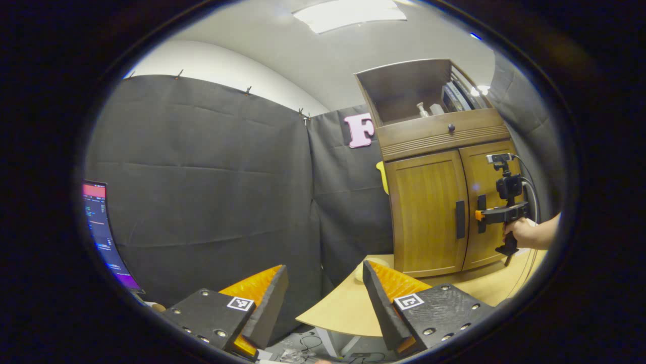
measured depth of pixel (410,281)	9cm
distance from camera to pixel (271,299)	8cm
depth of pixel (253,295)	8cm
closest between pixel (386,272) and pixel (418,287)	Pixel (418,287)
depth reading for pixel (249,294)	8cm
